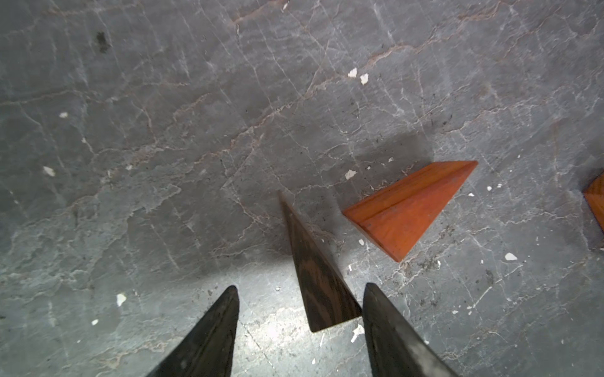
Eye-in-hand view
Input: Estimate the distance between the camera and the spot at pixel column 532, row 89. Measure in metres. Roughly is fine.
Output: 0.13
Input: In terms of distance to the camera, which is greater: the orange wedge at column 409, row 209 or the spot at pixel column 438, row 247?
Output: spot at pixel column 438, row 247
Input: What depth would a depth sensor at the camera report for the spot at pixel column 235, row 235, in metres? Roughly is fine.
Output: 0.11
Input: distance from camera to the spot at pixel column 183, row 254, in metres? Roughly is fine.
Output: 0.11
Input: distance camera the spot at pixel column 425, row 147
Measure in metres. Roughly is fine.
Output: 0.12
